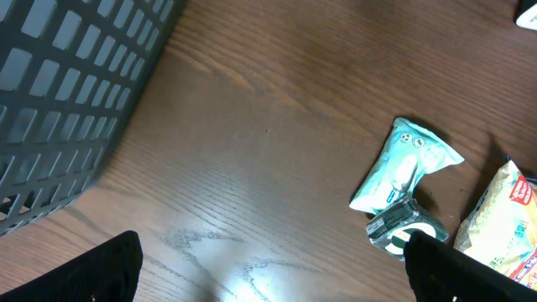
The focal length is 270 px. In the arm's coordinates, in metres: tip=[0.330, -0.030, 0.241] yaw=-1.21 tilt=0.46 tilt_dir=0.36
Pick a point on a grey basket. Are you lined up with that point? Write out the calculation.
Grey basket: pixel (80, 45)
Spot straight below the gripper: (269, 178)
Gap right in the image ≈ -0.141 m
Gap up in the image ≈ 0.111 m
Image right, in the arm's axes = (cos(yaw), sin(yaw)) = (cos(-1.21), sin(-1.21)) = (0.353, -0.936)
Image up, in the arm's axes = (-sin(yaw), cos(yaw)) = (0.936, 0.353)
Move = gap right × image right + gap up × image up = -0.141 × (0.353, -0.936) + 0.111 × (0.936, 0.353) = (0.054, 0.171) m
Target = tip + move = (0.330, -0.030) + (0.054, 0.171) = (0.384, 0.141) m
Length of the move = √(0.054² + 0.171²) = 0.179 m
Lined up (within 0.02 m)? 0.179 ≥ 0.02, so no
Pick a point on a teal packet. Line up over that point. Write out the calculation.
Teal packet: pixel (416, 154)
Spot straight below the gripper: (269, 178)
Gap right in the image ≈ 0.168 m
Gap up in the image ≈ 0.033 m
Image right, in the arm's axes = (cos(yaw), sin(yaw)) = (cos(-1.21), sin(-1.21)) = (0.353, -0.936)
Image up, in the arm's axes = (-sin(yaw), cos(yaw)) = (0.936, 0.353)
Move = gap right × image right + gap up × image up = 0.168 × (0.353, -0.936) + 0.033 × (0.936, 0.353) = (0.090, -0.146) m
Target = tip + move = (0.330, -0.030) + (0.090, -0.146) = (0.420, -0.176) m
Length of the move = √(0.090² + (-0.146)²) = 0.172 m
Lined up before moving (within 0.02 m)? 0.172 ≥ 0.02, so no
